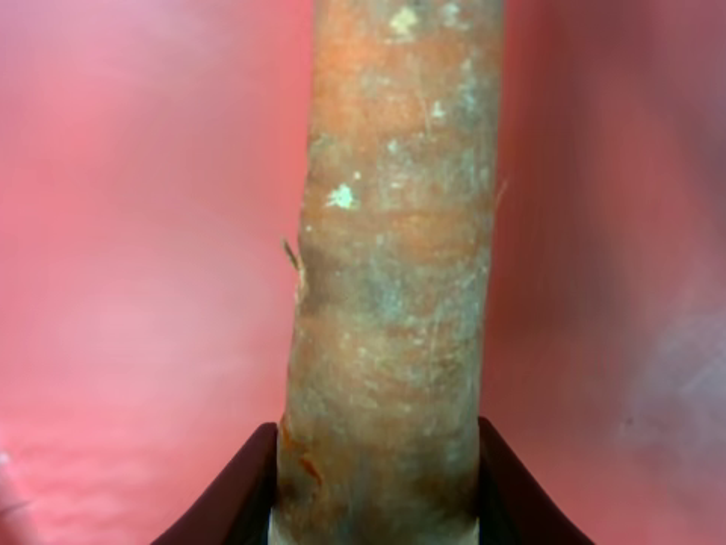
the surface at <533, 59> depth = 90mm.
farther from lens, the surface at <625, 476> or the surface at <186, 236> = The surface at <625, 476>.
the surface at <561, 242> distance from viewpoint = 106mm.
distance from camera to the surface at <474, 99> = 68mm.
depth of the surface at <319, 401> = 75mm.
